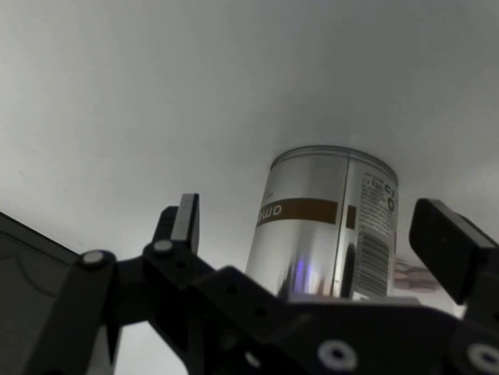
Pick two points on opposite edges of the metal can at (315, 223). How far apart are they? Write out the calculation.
Physical size ≈ 6.8 cm
Endpoints: (257, 218), (396, 231)
Apparent size = √((396 - 257)² + (231 - 218)²) = 140 px
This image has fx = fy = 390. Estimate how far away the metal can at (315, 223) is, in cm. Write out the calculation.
Depth = focal length × physical size / apparent size = 390 × 6.8 / 140 = 18.9 cm
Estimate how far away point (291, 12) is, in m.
0.14
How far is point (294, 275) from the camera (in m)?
0.17
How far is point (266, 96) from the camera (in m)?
0.18
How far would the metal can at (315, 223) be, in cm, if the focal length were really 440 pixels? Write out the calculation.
Depth = focal length × physical size / apparent size = 440 × 6.8 / 140 = 21.4 cm
